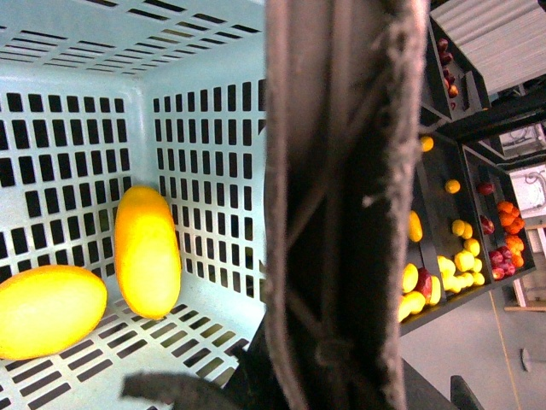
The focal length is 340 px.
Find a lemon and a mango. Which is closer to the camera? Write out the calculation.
Lemon: at (47, 310), depth ≈ 23.4 cm
Mango: at (147, 251), depth ≈ 27.5 cm
Comparison: 23.4 < 27.5
Answer: lemon
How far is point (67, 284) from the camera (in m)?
0.245
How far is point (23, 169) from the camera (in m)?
0.255
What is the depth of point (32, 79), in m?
0.249
